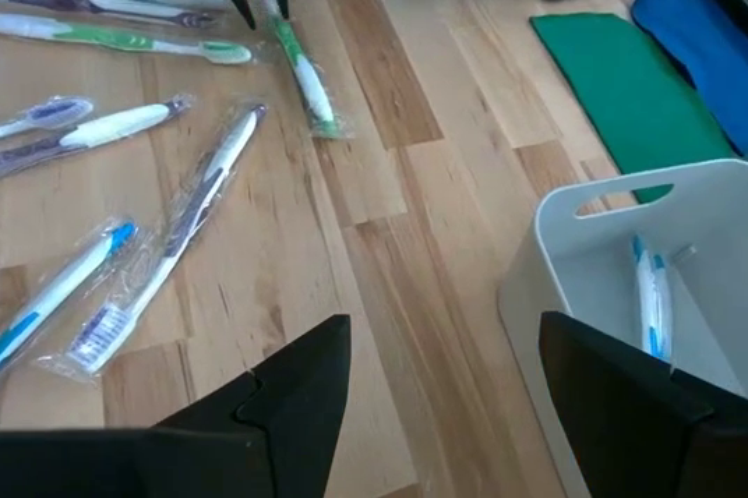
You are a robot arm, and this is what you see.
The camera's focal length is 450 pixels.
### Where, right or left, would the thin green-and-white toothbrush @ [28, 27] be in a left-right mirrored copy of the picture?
right

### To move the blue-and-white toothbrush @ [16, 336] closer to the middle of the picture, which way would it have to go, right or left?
right

